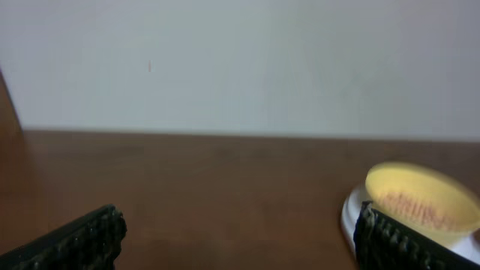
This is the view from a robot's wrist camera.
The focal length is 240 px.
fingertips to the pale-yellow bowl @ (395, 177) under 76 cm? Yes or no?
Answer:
yes
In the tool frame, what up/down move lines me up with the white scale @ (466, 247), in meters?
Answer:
down: 0.183 m
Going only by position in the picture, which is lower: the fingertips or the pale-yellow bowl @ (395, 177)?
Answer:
the fingertips
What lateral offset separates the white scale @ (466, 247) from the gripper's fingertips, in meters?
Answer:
right: 0.276 m
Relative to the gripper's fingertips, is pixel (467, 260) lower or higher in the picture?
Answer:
lower
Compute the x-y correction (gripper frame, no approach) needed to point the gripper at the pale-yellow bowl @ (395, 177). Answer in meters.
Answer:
right: 0.223 m, then down: 0.137 m
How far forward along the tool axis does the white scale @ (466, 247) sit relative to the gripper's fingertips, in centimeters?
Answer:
13.6 cm
